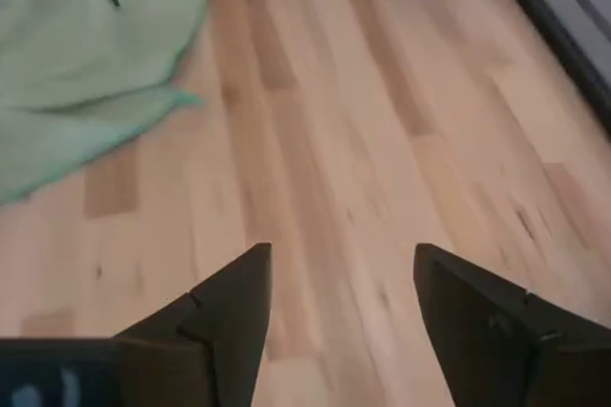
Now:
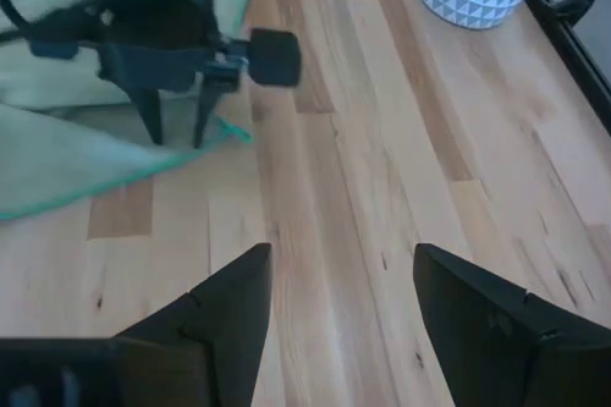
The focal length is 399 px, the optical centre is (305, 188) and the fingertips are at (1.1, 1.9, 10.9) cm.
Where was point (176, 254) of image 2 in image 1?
[162, 225]
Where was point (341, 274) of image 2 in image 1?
[312, 238]
